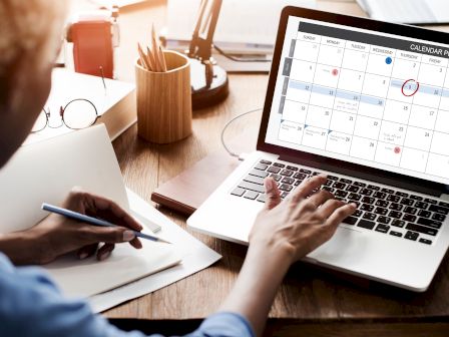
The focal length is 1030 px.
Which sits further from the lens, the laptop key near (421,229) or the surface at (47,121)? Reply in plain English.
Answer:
The surface at (47,121), I'd say.
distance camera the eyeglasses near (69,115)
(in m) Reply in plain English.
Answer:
It's roughly 1.36 m from the lens.
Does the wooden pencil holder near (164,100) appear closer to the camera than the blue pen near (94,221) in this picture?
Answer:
No
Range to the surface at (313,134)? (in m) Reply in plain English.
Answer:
Estimated at 1.28 m.
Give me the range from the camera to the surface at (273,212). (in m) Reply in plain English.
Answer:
1.16 m or so.
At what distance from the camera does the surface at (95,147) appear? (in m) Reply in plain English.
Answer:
Close to 1.21 m.
